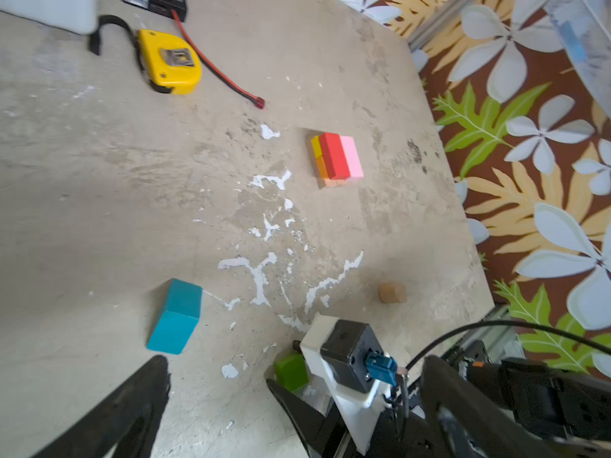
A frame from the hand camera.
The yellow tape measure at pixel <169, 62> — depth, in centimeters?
26 centimeters

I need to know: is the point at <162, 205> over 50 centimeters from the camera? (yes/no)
no

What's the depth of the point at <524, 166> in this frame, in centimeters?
63 centimeters

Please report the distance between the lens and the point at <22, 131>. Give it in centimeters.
20 centimeters

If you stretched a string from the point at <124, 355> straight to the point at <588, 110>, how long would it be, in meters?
0.86 meters

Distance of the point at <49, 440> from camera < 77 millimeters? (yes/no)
no

